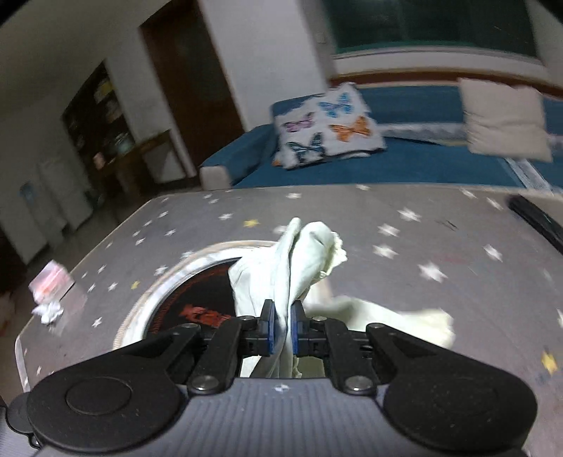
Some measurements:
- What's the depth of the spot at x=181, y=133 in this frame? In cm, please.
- 255.4 cm.
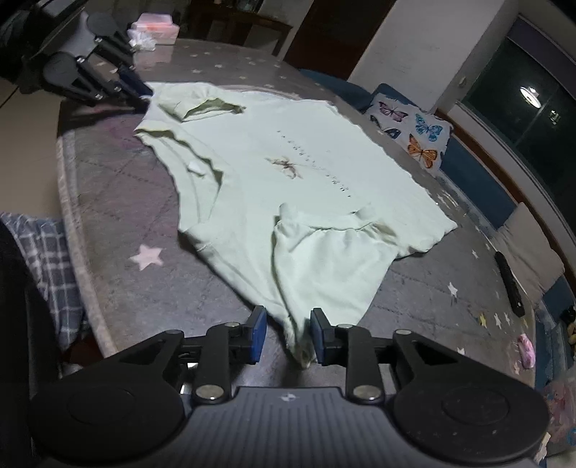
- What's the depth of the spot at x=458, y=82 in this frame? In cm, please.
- 156.9 cm.
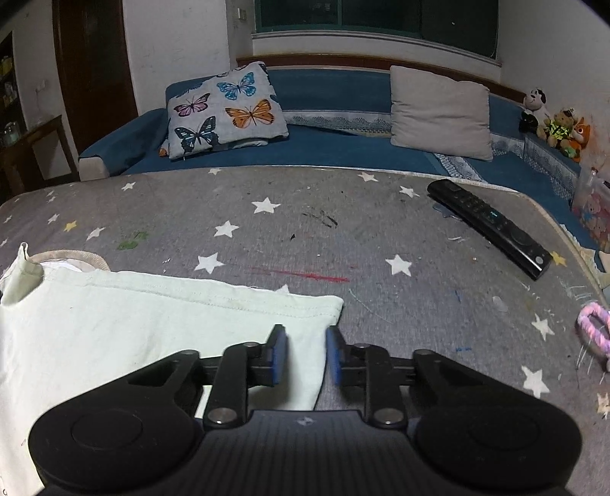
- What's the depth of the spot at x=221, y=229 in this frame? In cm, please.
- 26.0 cm.
